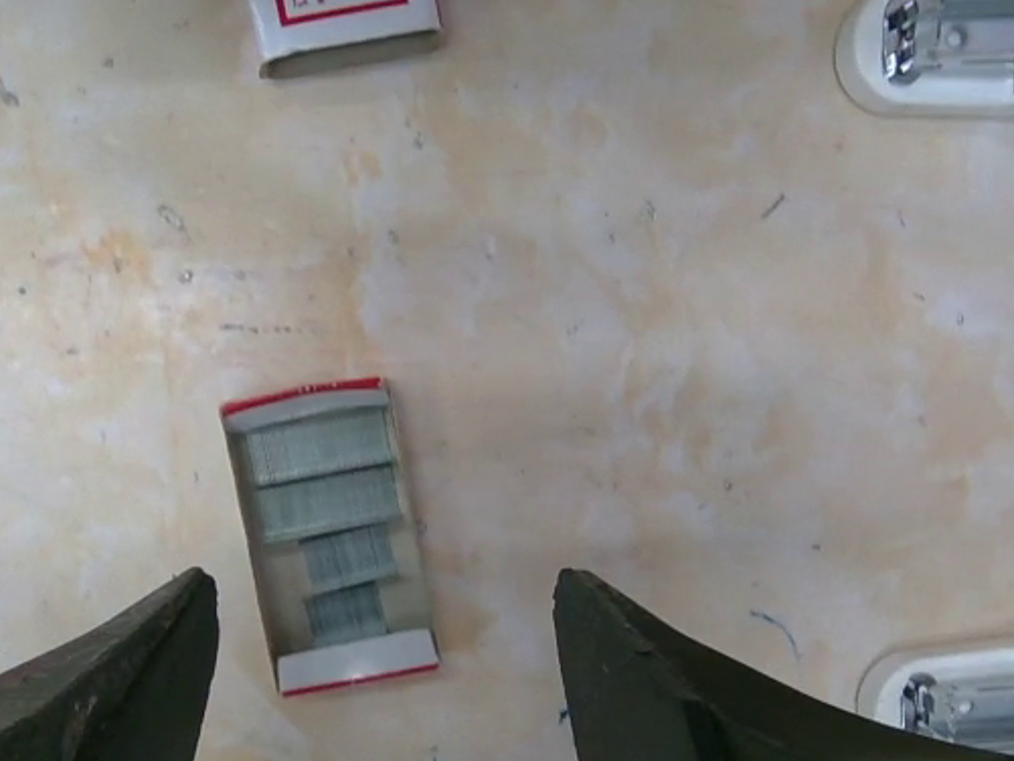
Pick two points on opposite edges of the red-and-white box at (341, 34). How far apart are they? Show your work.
Real size ≈ 4.0 cm
Edges: (258, 34), (440, 34)
Size in the image = 440 - 258 = 182 px
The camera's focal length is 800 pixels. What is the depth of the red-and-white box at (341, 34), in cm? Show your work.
Distance = focal length × real size / size in the image = 800 × 4.0 / 182 = 17.6 cm
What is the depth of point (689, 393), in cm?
19.0
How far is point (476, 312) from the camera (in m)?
0.183
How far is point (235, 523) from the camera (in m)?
0.184
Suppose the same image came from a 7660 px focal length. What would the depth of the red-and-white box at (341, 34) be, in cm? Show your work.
Distance = focal length × real size / size in the image = 7660 × 4.0 / 182 = 168.4 cm
